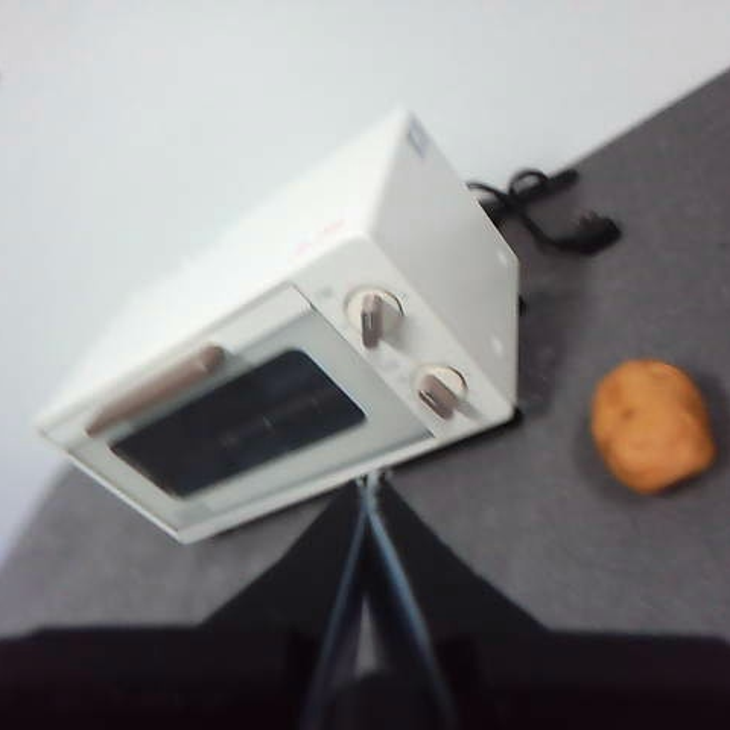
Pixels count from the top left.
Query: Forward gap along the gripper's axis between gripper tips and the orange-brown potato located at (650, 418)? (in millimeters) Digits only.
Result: 217
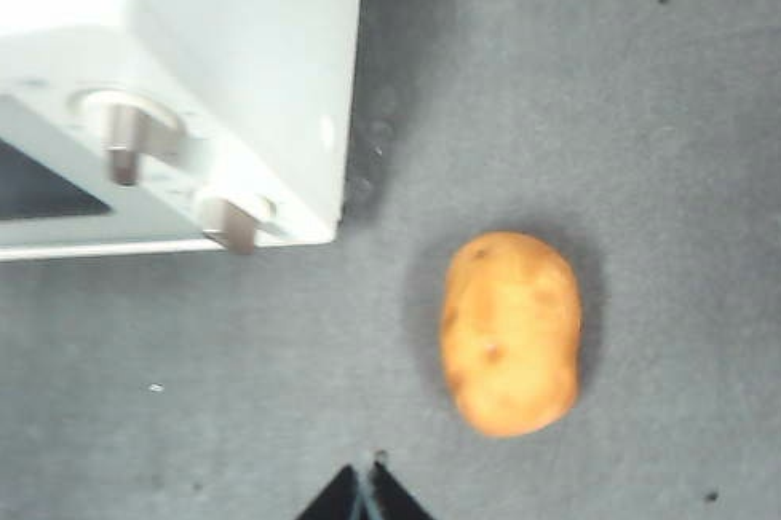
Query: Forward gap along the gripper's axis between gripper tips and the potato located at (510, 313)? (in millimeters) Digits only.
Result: 164
